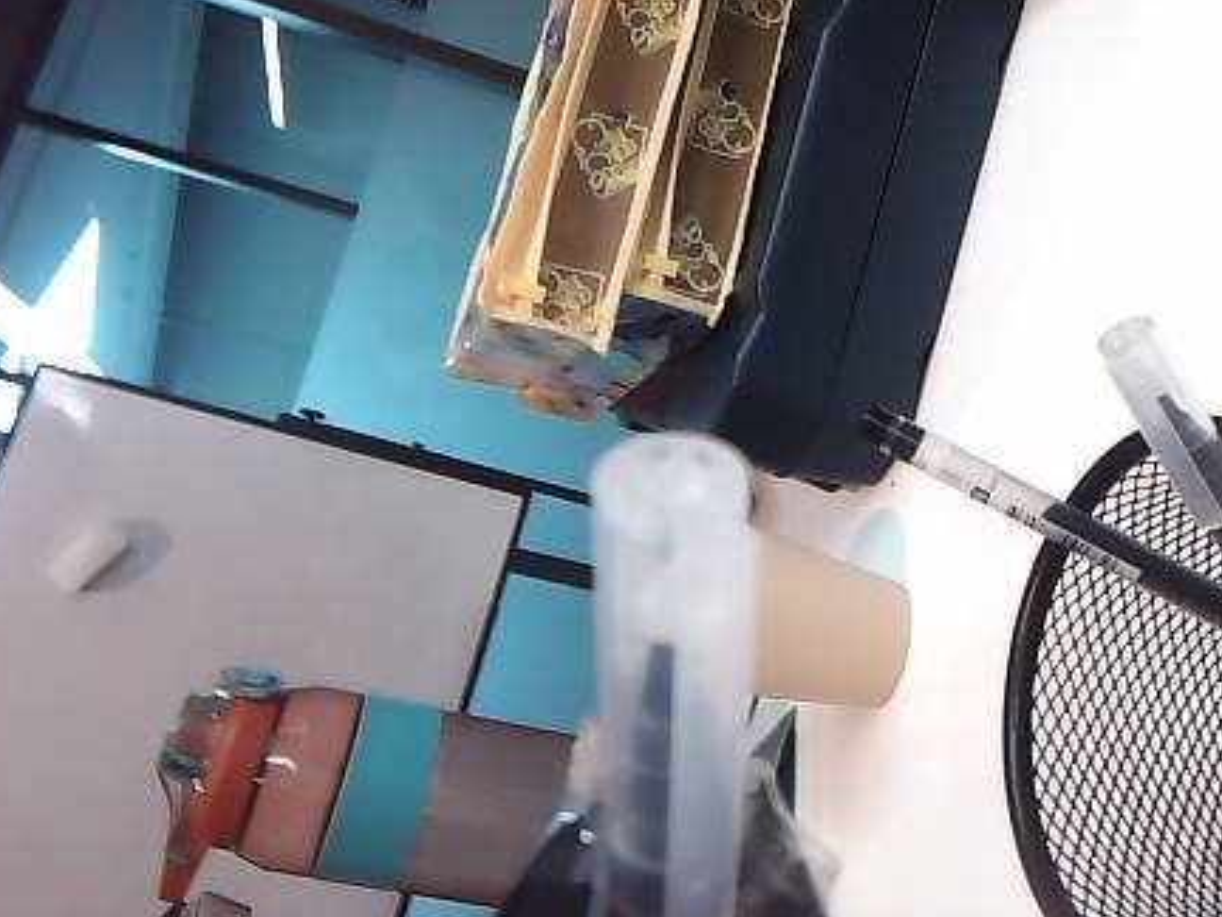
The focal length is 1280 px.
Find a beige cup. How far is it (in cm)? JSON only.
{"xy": [830, 646], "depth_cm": 51.2}
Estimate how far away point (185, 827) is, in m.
0.712
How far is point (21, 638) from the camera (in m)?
2.357
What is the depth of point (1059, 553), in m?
0.250
